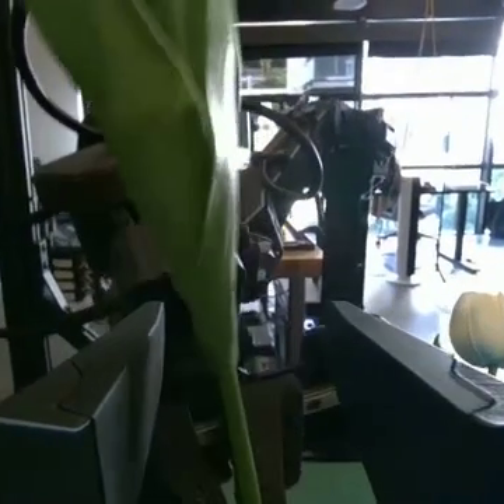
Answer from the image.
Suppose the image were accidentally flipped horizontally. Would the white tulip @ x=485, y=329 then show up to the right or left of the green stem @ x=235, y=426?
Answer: left
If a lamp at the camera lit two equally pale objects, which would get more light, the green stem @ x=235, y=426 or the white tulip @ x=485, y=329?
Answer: the green stem
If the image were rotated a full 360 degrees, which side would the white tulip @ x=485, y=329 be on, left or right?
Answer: right
